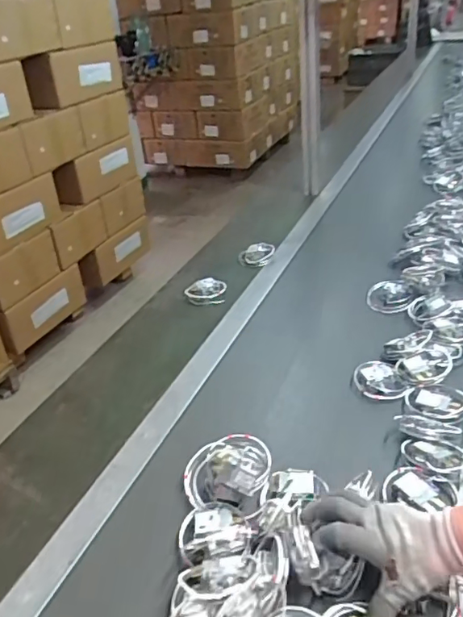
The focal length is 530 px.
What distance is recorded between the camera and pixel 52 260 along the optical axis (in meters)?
2.191

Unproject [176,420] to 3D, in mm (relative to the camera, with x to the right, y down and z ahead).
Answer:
(-83, 166, 789)

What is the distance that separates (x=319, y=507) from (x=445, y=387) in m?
0.341

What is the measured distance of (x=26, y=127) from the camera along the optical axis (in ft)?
6.719

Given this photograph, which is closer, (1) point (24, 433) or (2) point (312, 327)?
(1) point (24, 433)

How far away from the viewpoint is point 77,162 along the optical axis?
7.676 ft

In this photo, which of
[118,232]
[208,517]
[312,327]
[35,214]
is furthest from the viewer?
[118,232]

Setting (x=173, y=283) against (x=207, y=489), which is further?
(x=173, y=283)

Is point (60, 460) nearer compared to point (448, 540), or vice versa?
point (448, 540)

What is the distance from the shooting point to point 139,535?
62.8 centimetres

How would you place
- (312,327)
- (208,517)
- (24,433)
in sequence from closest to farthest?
(208,517) < (24,433) < (312,327)

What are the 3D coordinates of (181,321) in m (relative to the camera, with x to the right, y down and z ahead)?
(-0.100, 0.025, 1.037)

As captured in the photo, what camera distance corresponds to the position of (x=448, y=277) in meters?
1.070

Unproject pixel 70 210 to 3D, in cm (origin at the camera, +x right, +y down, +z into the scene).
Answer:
(-72.2, -44.1, 232.9)

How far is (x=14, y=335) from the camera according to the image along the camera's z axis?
205.2 centimetres

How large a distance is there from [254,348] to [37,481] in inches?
16.24

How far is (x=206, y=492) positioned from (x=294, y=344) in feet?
1.196

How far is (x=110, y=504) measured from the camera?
25.92 inches

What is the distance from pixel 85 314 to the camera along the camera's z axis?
8.070 ft

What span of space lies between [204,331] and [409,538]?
58.4 cm

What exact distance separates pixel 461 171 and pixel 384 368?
0.989 m

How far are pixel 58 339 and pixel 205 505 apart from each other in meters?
1.841

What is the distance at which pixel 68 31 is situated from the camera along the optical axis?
217.4 cm
